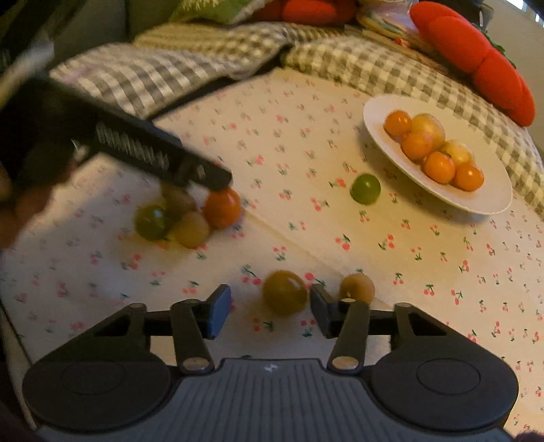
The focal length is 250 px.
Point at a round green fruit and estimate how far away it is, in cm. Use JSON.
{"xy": [366, 188], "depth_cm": 21.6}
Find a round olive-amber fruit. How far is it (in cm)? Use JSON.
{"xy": [285, 292], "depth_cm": 14.1}
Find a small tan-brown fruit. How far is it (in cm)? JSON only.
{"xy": [357, 287], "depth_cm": 16.1}
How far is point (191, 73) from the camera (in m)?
0.31
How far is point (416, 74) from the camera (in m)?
0.31
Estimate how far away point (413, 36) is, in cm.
39.1
